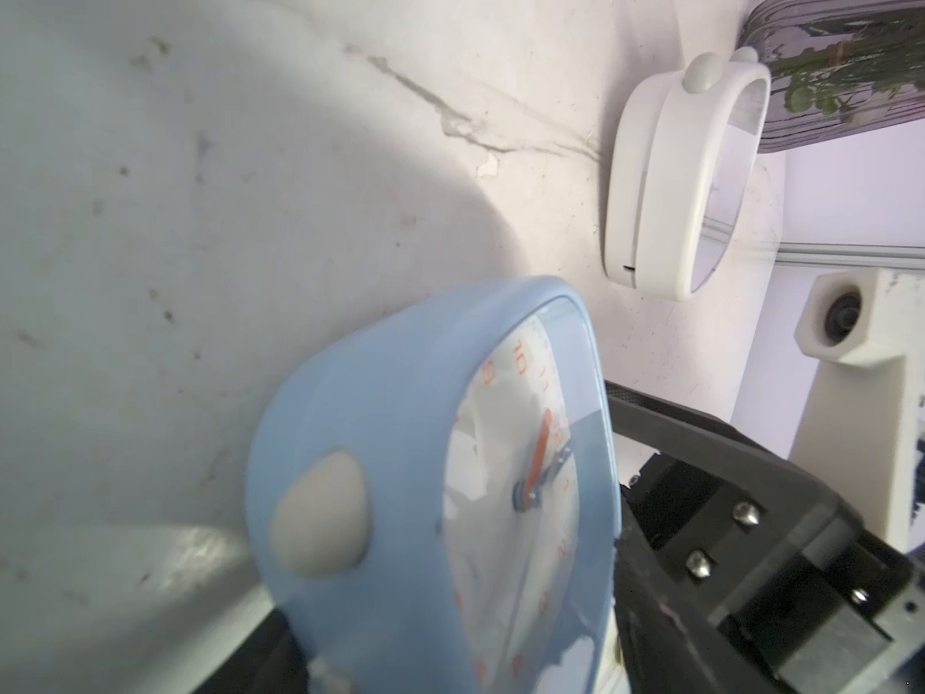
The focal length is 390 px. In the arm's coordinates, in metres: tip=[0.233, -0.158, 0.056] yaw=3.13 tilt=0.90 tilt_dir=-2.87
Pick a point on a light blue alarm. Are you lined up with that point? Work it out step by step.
Light blue alarm: at (435, 504)
Going straight down, the gripper lands at: (395, 500)
Gap right in the picture ≈ -0.030 m (measured parallel to the ground, though from here the point appears right of the landing spot)
Gap up in the picture ≈ 0.039 m
Picture right, in the arm's axes = (cos(yaw), sin(yaw)) = (cos(3.13), sin(3.13)) = (-1.000, 0.012)
Picture up, in the arm's axes = (-sin(yaw), cos(yaw)) = (-0.012, -1.000)
Move = gap right × picture right + gap up × picture up = -0.030 × (-1.000, 0.012) + 0.039 × (-0.012, -1.000) = (0.030, -0.039) m
New position = tip + move = (0.233, -0.158) + (0.030, -0.039) = (0.263, -0.197) m
Length of the move = √(0.030² + (-0.039)²) = 0.049 m
Lined up (within 0.02 m)? 0.049 ≥ 0.02, so no
